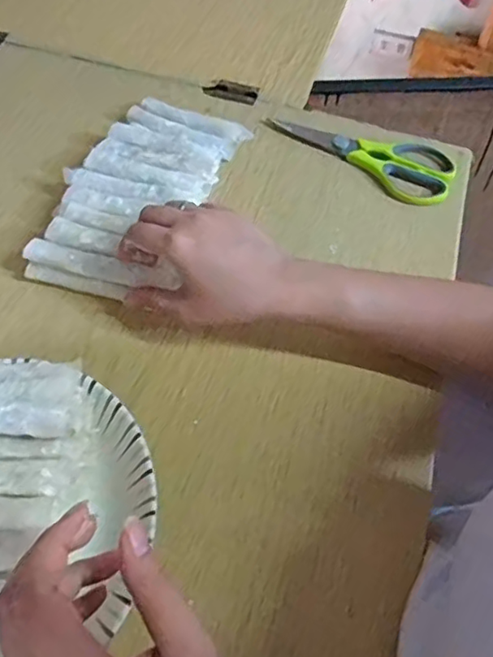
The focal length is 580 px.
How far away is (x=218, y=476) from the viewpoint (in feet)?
1.385

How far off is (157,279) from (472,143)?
2.270 feet

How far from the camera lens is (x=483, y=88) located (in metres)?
0.812

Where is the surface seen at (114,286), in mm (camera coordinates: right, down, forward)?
(-108, -36, 479)

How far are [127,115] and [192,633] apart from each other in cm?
47.6

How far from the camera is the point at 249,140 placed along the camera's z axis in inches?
23.42

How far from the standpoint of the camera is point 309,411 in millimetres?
443

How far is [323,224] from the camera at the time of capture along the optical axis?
1.770 feet

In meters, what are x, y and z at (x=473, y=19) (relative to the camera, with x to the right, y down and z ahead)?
(0.593, -0.804, 1.389)

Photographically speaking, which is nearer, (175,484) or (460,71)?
(175,484)

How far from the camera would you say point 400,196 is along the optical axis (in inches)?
21.83

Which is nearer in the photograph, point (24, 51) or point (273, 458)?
point (273, 458)

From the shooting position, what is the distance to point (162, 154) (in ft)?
1.756

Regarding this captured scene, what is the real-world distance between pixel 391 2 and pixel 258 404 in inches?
55.44

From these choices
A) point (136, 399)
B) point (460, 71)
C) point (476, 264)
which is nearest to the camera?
point (136, 399)

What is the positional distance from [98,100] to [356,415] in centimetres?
43.1

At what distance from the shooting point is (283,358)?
46.6 cm

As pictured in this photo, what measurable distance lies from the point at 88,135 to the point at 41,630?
46.7 centimetres

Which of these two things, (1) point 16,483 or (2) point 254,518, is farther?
(2) point 254,518

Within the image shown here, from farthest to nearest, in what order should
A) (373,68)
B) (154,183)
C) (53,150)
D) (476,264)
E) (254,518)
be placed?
(373,68) → (476,264) → (53,150) → (154,183) → (254,518)

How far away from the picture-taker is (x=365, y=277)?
422 mm

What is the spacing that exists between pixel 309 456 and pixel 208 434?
0.075 m

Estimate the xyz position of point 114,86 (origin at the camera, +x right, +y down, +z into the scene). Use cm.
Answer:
(-14.6, -26.9, 62.0)
